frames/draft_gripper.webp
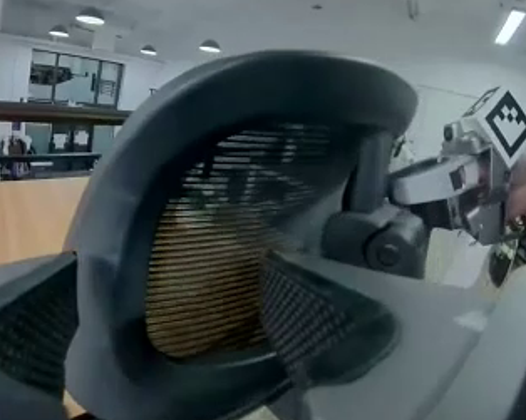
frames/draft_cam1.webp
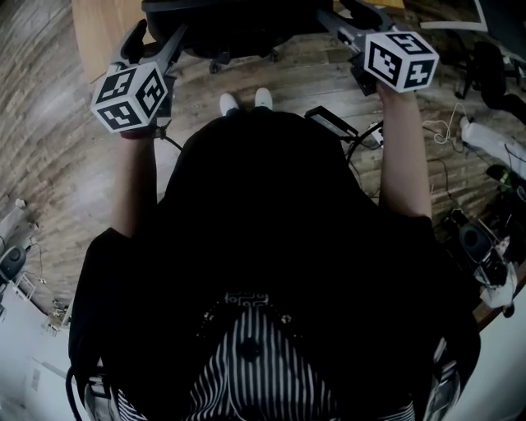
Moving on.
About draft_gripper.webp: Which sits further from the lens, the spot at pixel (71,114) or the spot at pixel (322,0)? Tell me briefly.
The spot at pixel (322,0), by depth.
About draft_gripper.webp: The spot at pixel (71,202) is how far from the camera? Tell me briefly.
Its depth is about 27.2 inches.
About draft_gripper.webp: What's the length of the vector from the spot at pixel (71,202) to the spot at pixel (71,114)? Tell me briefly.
Just about 21.1 inches.
